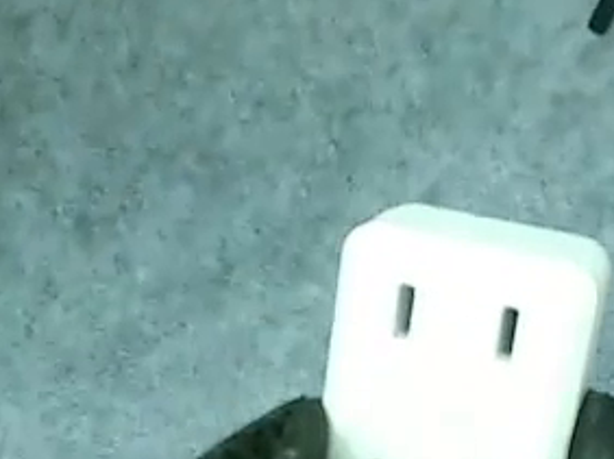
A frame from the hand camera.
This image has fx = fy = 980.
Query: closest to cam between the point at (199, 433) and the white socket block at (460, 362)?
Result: the white socket block at (460, 362)
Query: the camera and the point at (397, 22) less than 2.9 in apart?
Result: no
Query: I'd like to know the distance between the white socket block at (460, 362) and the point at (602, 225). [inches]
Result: 2.5 in
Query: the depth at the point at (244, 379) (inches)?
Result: 8.1 in
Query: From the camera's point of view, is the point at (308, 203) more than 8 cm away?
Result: yes
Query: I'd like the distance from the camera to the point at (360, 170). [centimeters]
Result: 18.8 cm
